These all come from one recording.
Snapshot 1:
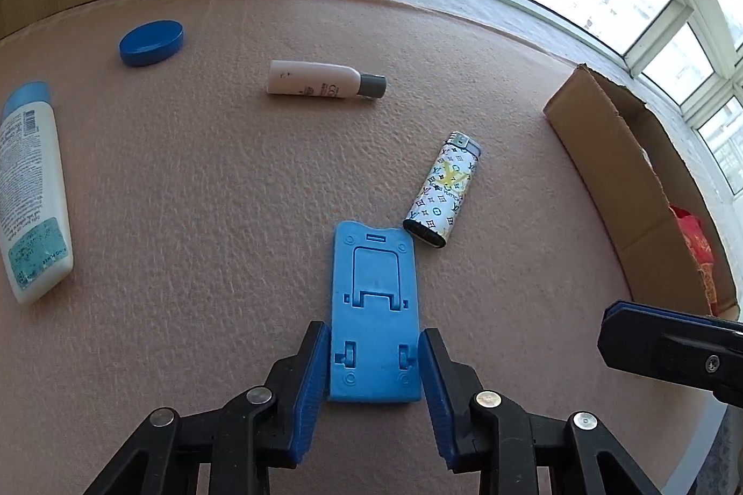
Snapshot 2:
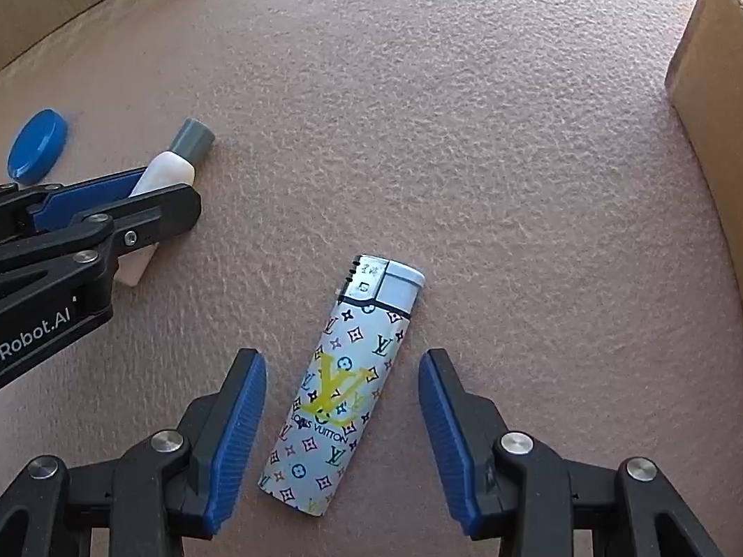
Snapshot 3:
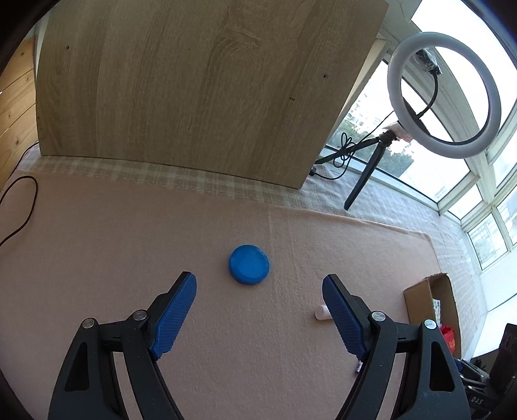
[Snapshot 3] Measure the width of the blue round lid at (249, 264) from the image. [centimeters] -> 5.0 centimeters
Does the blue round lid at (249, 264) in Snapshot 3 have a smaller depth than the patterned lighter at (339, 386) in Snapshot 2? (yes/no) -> No
